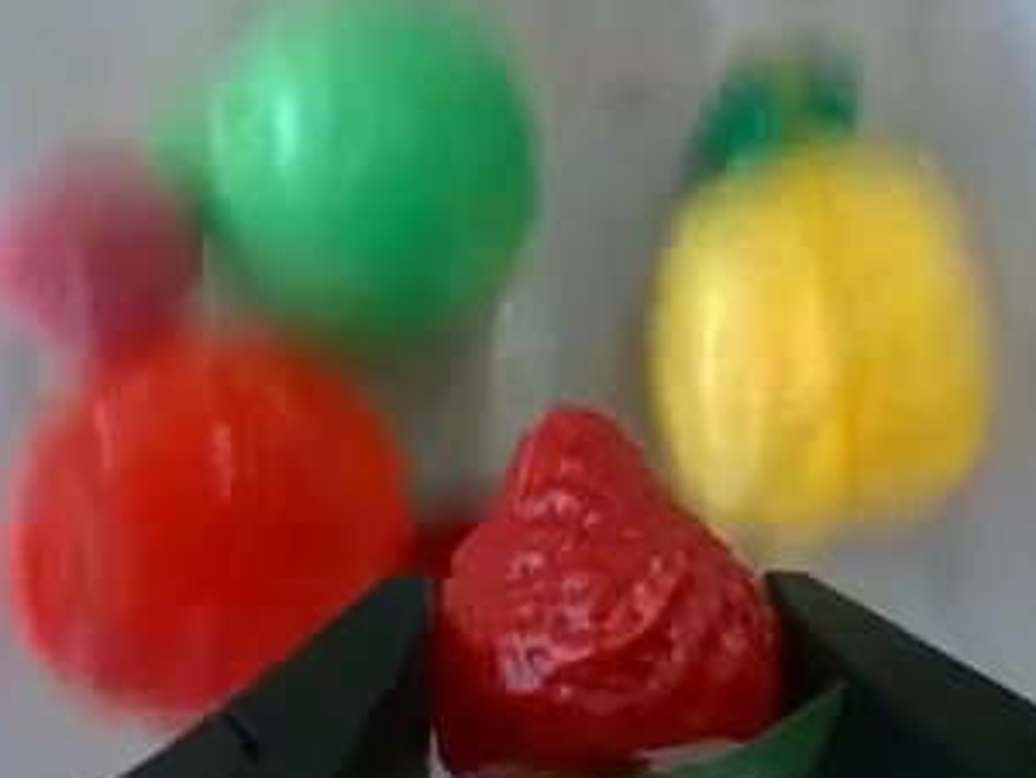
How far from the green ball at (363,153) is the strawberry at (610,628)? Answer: About 8.5 cm, straight-line.
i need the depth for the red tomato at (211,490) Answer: I'd estimate 14.0 cm.
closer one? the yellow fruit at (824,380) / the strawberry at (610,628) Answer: The closer one is the strawberry.
